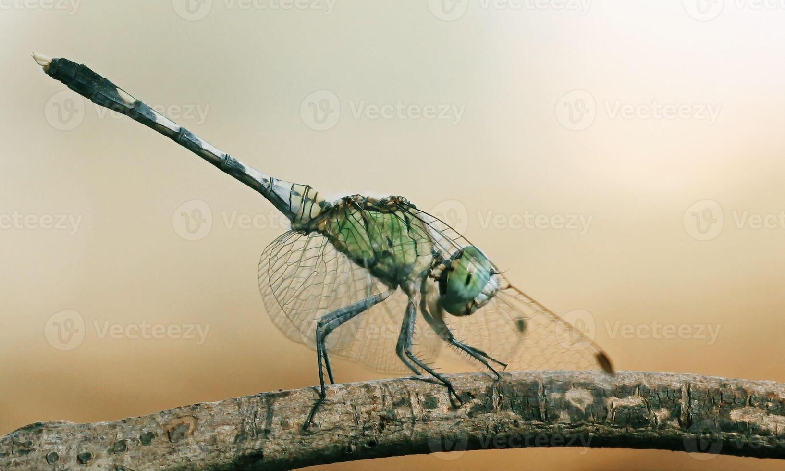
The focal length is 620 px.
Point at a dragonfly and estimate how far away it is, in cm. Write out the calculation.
Position in the image: (374, 274)
Endpoints: (37, 62), (610, 372)
Size in the image = √((610 − 37)² + (372 − 62)²) = 651 px
Physical size ≈ 3.9 cm
Depth = focal length × physical size / size in the image = 620 × 3.9 / 651 = 3.7 cm
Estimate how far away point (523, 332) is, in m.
0.034
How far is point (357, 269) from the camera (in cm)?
3.7
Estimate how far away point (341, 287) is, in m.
0.038
